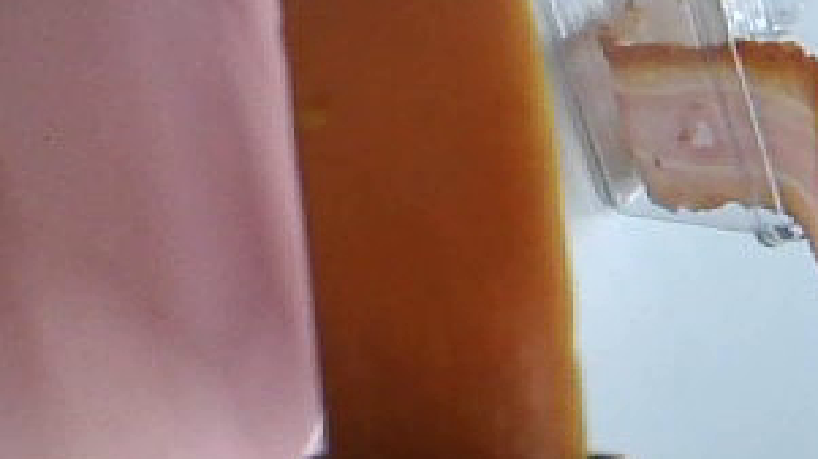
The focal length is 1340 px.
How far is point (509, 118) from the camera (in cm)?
9.1
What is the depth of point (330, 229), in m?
0.09
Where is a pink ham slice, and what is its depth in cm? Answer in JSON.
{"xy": [702, 142], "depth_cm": 31.3}
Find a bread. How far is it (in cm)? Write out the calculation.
Location: (422, 123)
Edges: (327, 401), (573, 379)
Size in pixels = √((573 - 327)² + (401 - 379)²) = 247 px
Real size ≈ 1.7 cm
Distance from the camera = focal length · real size / size in pixels = 1340 · 1.7 / 247 = 9.2 cm
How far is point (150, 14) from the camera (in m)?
0.23
